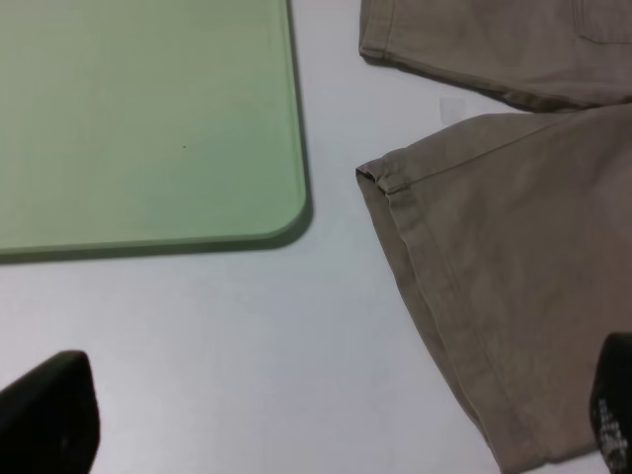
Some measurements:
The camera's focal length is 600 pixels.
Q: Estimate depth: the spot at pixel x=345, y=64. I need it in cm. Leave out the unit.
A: 50.7
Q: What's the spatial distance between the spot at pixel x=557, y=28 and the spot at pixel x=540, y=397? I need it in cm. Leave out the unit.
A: 32.7
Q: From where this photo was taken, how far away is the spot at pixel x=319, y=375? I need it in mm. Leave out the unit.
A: 363
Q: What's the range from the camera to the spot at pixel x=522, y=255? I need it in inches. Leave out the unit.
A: 16.4
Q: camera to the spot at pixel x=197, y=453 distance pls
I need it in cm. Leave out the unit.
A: 33.6
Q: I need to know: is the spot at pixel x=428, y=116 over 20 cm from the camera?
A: Yes
